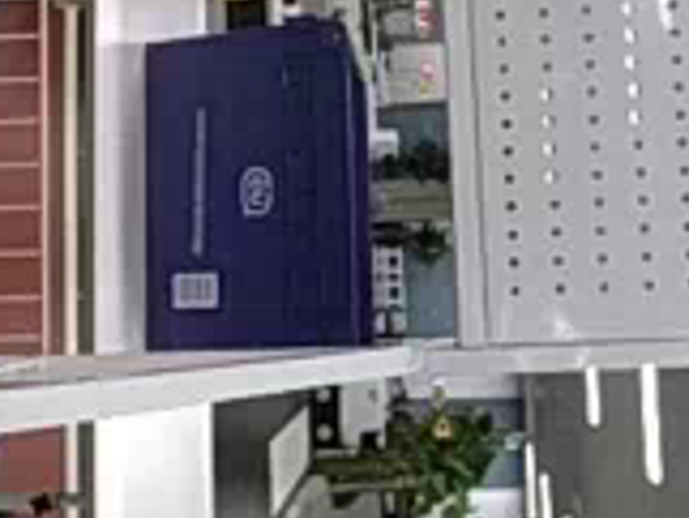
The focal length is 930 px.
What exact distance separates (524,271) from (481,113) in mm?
94

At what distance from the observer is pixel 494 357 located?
52.0cm

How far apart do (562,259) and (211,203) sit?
97.1cm

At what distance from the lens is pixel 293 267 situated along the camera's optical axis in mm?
1402

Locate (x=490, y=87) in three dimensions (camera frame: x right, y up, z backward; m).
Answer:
(0.084, 0.099, -0.531)

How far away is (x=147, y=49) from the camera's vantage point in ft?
4.838

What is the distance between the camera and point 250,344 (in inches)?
55.44

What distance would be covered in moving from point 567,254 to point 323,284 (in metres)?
0.881

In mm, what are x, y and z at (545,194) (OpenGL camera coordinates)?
(114, 37, -527)

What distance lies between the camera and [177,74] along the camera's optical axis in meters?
1.459

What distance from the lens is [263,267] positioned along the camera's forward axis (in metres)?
1.412

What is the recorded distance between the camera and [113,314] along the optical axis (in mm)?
1335

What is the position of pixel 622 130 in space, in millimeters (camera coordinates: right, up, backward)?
(157, 73, -521)

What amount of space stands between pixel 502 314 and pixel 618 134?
0.121 m

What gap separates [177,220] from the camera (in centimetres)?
144.6

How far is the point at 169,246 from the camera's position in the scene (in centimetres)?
144.7
